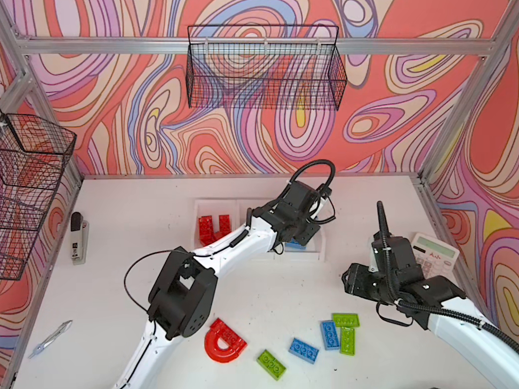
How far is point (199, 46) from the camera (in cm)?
90.6
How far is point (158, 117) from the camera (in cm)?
111.3
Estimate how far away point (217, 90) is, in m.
1.051
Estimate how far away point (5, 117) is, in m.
0.836
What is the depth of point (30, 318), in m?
0.960
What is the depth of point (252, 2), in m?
0.873
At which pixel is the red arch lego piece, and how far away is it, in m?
(222, 345), 0.865 m
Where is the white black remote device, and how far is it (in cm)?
(79, 227), 104.2 cm
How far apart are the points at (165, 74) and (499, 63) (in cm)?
88.4
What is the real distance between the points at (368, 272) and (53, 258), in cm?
87.2
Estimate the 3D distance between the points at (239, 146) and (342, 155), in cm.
35.0
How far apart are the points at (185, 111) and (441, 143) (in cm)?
82.0
